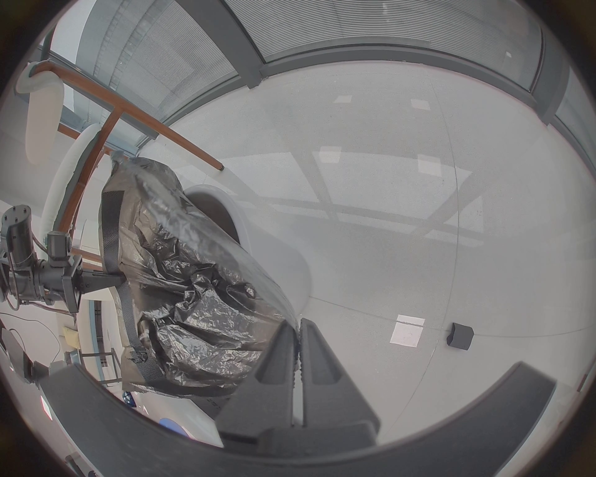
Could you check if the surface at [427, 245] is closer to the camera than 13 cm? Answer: no
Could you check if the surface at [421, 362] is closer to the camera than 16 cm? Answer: no
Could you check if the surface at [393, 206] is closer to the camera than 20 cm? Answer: no
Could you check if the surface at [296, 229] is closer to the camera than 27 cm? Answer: no
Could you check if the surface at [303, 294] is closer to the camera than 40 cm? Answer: yes
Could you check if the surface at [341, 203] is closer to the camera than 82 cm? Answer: yes
